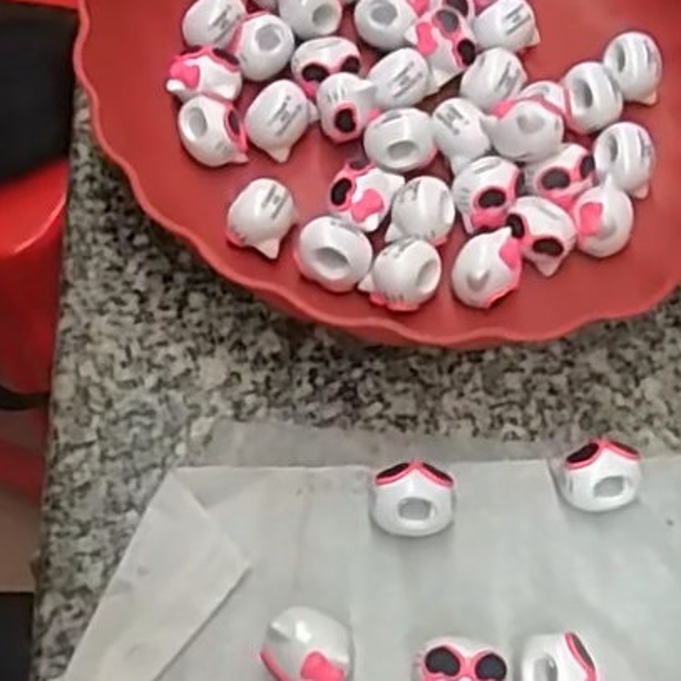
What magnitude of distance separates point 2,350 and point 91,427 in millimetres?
490

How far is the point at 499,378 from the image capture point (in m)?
0.335

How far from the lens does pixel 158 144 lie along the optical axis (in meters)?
0.364

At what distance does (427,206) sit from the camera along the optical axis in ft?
1.115

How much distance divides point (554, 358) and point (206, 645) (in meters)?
0.150

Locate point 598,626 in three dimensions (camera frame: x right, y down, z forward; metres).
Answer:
(0.077, 0.086, 0.294)

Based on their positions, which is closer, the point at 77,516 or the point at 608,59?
the point at 77,516

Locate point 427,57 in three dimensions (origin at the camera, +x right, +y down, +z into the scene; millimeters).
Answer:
(33, -107, 375)

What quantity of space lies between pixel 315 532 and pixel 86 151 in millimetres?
172

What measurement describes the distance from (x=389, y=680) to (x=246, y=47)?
23.2cm

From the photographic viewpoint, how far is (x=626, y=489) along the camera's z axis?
0.301m

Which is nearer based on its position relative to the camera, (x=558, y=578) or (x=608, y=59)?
(x=558, y=578)

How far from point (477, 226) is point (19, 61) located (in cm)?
43.0

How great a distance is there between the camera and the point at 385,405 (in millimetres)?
328

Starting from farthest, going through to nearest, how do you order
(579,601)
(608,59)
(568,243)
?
(608,59)
(568,243)
(579,601)

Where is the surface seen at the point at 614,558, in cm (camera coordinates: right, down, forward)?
(8.5, 6.7, 30.3)

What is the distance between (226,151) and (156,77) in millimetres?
41

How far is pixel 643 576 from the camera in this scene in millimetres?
302

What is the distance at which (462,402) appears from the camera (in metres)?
0.331

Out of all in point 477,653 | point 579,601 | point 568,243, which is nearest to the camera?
point 477,653

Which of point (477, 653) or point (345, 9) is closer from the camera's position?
point (477, 653)

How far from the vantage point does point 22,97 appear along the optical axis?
2.154 feet

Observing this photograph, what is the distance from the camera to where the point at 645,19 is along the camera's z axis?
0.405 m
